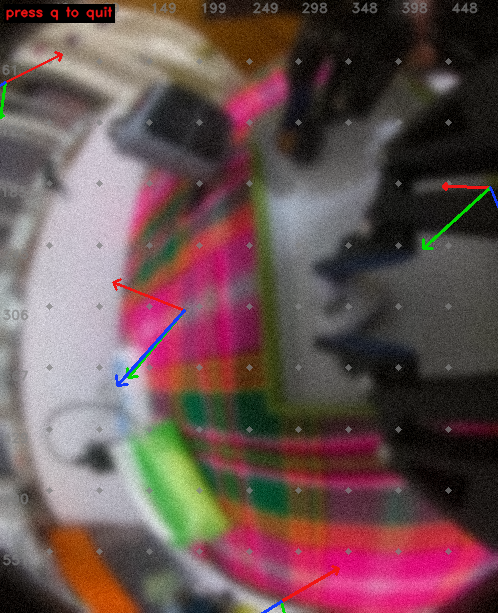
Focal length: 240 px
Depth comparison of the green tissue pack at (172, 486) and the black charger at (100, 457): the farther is the black charger.
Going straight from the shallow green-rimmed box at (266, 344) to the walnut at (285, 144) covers 15.3 cm.
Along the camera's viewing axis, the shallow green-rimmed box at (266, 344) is 12.7 cm out.
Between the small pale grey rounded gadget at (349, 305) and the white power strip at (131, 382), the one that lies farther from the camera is the white power strip.
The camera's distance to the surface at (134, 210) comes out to 44.8 cm.
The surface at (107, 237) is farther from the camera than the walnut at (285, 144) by 23.7 cm.
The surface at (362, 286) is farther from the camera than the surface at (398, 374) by 4.3 cm.
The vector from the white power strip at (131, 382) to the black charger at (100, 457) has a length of 11.5 cm.
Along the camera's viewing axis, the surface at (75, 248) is 33.6 cm out.
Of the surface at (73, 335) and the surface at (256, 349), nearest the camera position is the surface at (256, 349).
